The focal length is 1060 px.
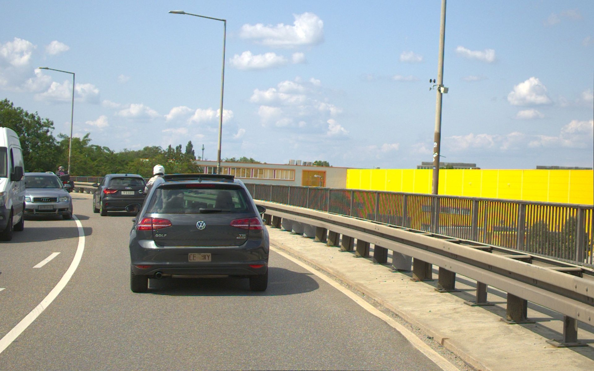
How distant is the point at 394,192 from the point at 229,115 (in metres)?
23.0

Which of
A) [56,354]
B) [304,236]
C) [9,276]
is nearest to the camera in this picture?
[56,354]

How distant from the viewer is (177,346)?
9.12 metres

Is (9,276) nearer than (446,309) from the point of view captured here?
No

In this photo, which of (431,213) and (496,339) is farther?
(431,213)

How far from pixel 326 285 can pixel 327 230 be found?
7511 mm

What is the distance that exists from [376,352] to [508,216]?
1058 centimetres

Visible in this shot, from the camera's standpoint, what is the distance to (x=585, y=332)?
8.49 metres

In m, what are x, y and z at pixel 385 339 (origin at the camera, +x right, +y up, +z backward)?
(0.81, -1.40, -9.45)

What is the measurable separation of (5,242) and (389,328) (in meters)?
14.0

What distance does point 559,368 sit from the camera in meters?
7.72

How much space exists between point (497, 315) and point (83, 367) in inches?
170

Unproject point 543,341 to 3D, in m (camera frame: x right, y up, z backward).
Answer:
(2.07, -1.32, -8.81)

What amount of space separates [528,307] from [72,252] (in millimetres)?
11506

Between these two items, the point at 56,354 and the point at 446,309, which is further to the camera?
the point at 446,309

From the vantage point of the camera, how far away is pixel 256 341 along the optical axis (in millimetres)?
9554

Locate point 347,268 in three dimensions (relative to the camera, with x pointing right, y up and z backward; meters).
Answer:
(0.79, -1.29, -15.89)

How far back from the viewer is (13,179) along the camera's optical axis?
22.9 m

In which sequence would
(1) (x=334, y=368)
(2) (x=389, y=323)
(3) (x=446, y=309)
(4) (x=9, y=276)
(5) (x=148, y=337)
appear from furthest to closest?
(4) (x=9, y=276) → (3) (x=446, y=309) → (2) (x=389, y=323) → (5) (x=148, y=337) → (1) (x=334, y=368)

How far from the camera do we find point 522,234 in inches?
718

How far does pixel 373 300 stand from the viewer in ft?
40.5

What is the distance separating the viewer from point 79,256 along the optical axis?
18.5 metres

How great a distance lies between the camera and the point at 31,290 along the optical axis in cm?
1336
